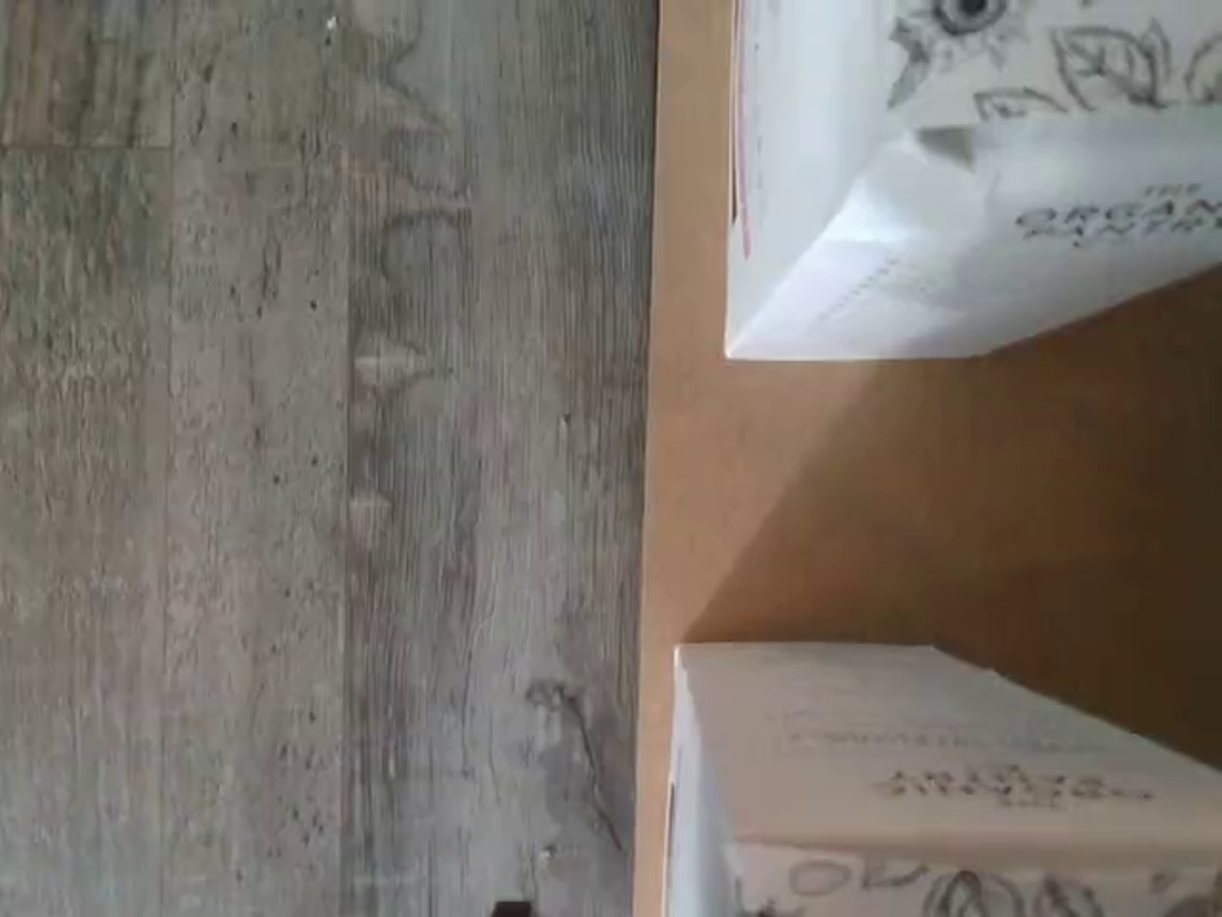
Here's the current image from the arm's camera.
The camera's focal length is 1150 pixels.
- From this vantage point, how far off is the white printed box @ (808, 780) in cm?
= 13.7
